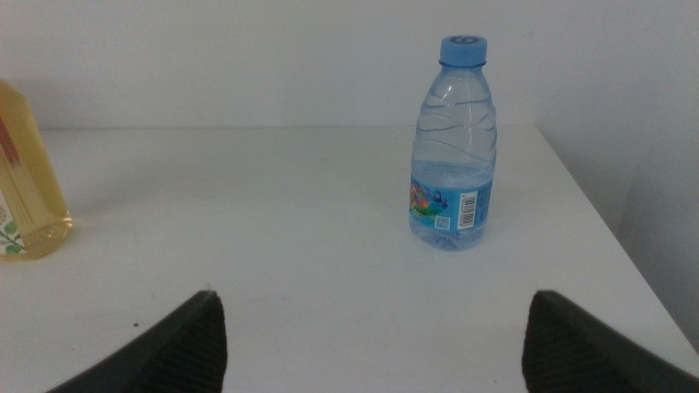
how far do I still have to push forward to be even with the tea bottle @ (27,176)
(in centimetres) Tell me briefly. 27.2 centimeters more.
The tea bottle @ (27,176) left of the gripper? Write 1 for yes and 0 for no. 1
